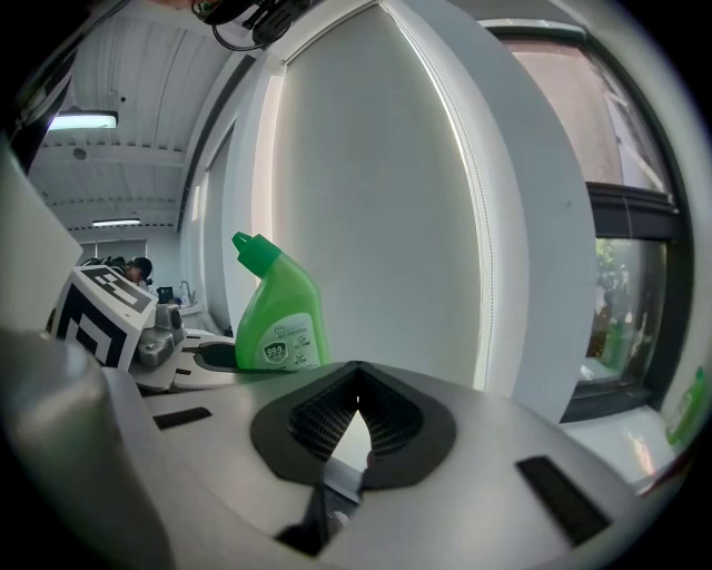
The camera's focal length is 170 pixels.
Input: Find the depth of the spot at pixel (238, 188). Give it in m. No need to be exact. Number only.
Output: 0.57
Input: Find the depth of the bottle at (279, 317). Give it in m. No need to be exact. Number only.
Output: 0.12
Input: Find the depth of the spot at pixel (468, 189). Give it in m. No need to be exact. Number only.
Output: 0.29
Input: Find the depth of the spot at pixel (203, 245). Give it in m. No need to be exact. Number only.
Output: 1.44
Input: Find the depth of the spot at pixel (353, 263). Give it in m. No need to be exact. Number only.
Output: 0.47
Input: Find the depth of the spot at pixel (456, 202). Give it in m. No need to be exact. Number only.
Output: 0.31
